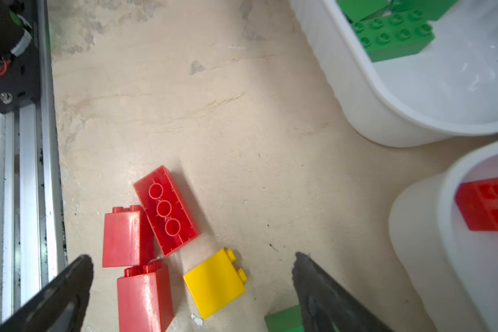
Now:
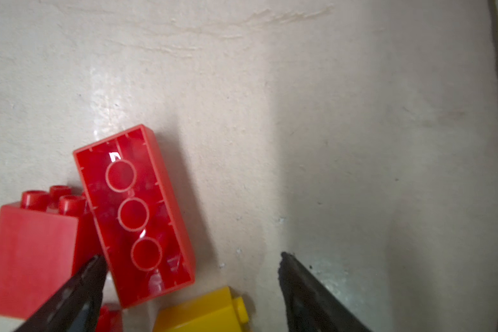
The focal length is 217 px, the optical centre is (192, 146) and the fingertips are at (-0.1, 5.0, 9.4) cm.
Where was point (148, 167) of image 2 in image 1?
[168, 185]
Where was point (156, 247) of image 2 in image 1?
[177, 223]
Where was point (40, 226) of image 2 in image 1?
[123, 219]
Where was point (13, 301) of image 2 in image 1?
[115, 258]
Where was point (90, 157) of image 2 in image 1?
[140, 185]
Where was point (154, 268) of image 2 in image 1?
[177, 234]
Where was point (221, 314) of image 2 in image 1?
[221, 259]
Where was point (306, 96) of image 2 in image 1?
[243, 135]
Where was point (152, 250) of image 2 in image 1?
[175, 225]
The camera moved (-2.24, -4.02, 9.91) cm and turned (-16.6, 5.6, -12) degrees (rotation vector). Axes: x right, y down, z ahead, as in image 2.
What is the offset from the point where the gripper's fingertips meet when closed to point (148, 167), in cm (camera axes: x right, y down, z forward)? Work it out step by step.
Same point in image 1: (168, 185)
Lens distortion: small, but non-square pixels can throw off triangulation
Estimated depth ≈ 9.7 cm
Right of the camera = (x − centre x) × depth ÷ focal length = (148 − 192) × 9.7 ÷ 217 = -2.0 cm
Down from the camera = (y − centre y) × depth ÷ focal length = (167 − 146) × 9.7 ÷ 217 = 0.9 cm
Offset = (right, down, depth) − fingertips = (-2.0, 0.9, 9.7) − (-0.1, 5.0, 9.4) = (-1.9, -4.1, 0.3) cm
Would the fingertips close on that exact spot? no
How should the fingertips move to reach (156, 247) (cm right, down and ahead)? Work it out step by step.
Same point in image 1: (177, 223)
Lens distortion: small
With the camera's turn undone = (177, 223) rotated by (16.6, -5.6, 12) degrees = (148, 151)
Disparity in y = 151 − 247 = -96 px
Pixels from centre = 151 − 146 = 5 px
Depth = (focal length × move down − pixels from centre × move ahead) ÷ disparity = (217 × (-4.02) − 5 × 9.91) ÷ (-96) = (-872.34 − 49.55) ÷ (-96) = -921.89 ÷ (-96) = 9.6 cm
Right of the camera ≈ -1.6 cm
Down from the camera ≈ 4.2 cm
Offset = (right, down, depth) − fingertips = (-1.6, 4.2, 9.6) − (-0.1, 5.0, 9.4) = (-1.5, -0.8, 0.2) cm
Would the fingertips close on that exact spot? maybe
